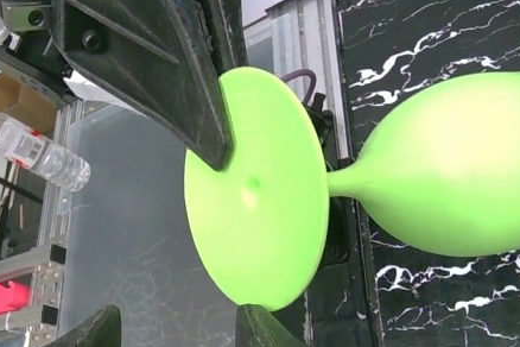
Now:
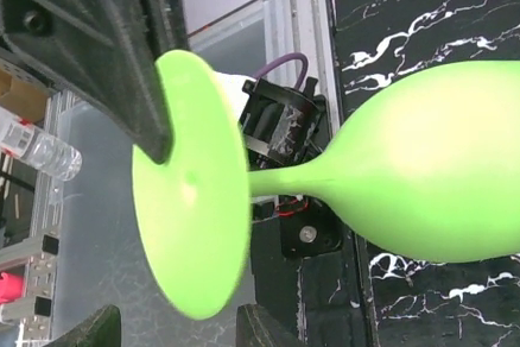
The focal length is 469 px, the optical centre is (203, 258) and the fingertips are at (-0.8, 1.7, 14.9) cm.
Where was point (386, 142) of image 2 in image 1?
[421, 146]
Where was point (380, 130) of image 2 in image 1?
[414, 135]
